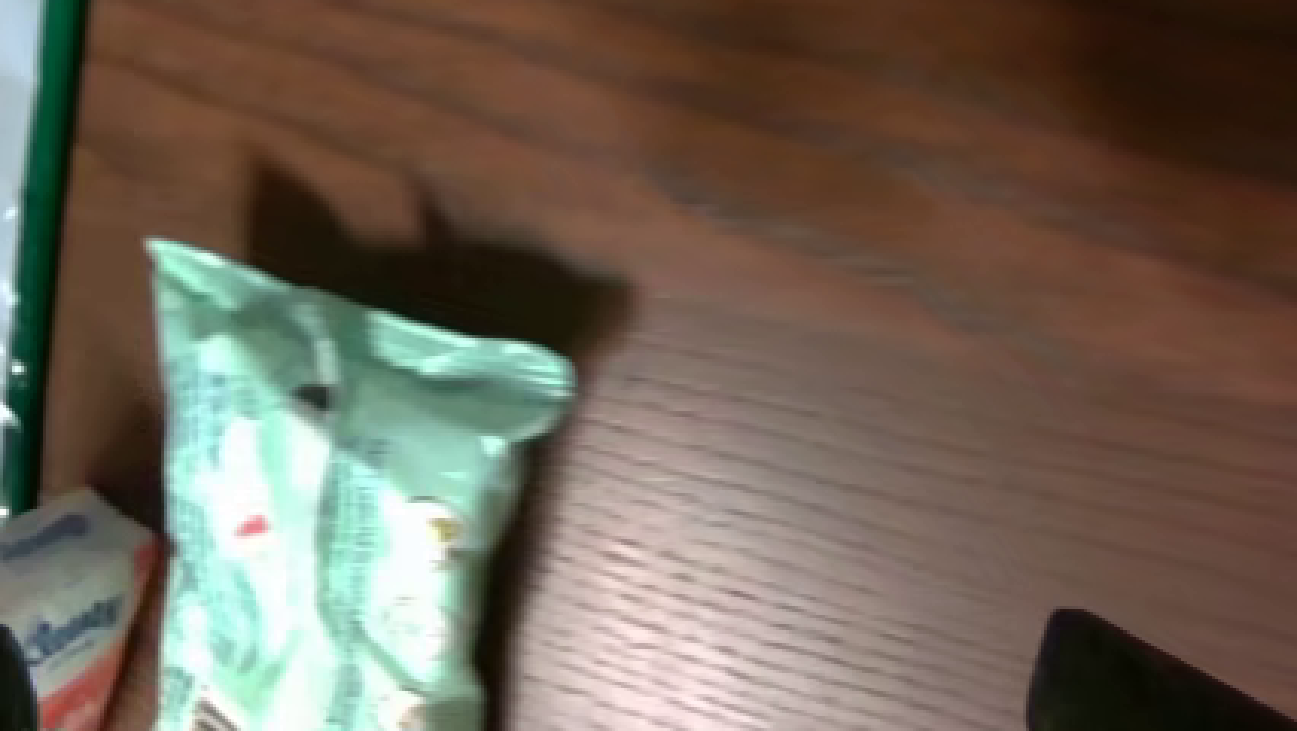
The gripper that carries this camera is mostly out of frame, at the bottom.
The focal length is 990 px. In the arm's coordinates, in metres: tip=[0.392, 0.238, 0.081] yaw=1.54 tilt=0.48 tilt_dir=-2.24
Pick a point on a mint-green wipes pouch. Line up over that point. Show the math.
Mint-green wipes pouch: pixel (348, 577)
Where the gripper would land: (708, 472)
Offset right in the picture ≈ -0.055 m
Offset up in the picture ≈ -0.017 m
Picture right, in the arm's axes = (cos(yaw), sin(yaw)) = (cos(1.54), sin(1.54)) = (0.031, 1.000)
Picture up, in the arm's axes = (-sin(yaw), cos(yaw)) = (-1.000, 0.031)
Move = offset right × picture right + offset up × picture up = -0.055 × (0.031, 1.000) + (-0.017) × (-1.000, 0.031) = (0.015, -0.056) m
New position = tip + move = (0.392, 0.238) + (0.015, -0.056) = (0.407, 0.182) m
Length of the move = √(0.015² + (-0.056)²) = 0.058 m
Lined up to begin with (within 0.02 m)? 0.058 ≥ 0.02, so no
